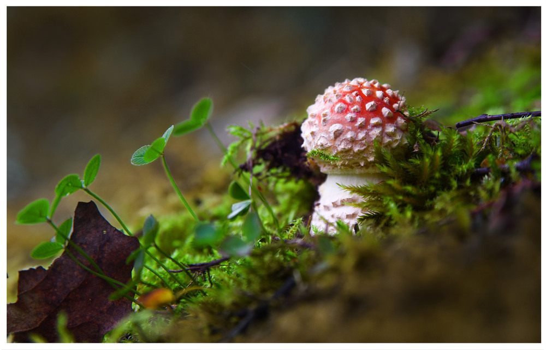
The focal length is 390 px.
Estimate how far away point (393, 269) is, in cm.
8.6
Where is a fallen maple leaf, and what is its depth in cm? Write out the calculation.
Location: (76, 284)
Endpoints: (27, 341), (120, 232)
Apparent size = √((120 - 27)² + (341 - 232)²) = 143 px
Real size ≈ 4.6 cm
Distance = focal length × real size / apparent size = 390 × 4.6 / 143 = 12.5 cm
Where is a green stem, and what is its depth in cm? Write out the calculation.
Location: (129, 231)
Endpoints: (88, 189), (192, 279)
Apparent size = √((192 - 88)² + (279 - 189)²) = 138 px
Real size ≈ 4.3 cm
Distance = focal length × real size / apparent size = 390 × 4.3 / 138 = 12.2 cm
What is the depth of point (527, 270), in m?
0.084
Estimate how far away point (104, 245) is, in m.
0.130
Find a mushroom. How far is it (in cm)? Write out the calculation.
Location: (350, 143)
Endpoints: (324, 230), (370, 81)
Apparent size = √((370 - 324)² + (230 - 81)²) = 156 px
Real size ≈ 6.0 cm
Distance = focal length × real size / apparent size = 390 × 6.0 / 156 = 15.0 cm
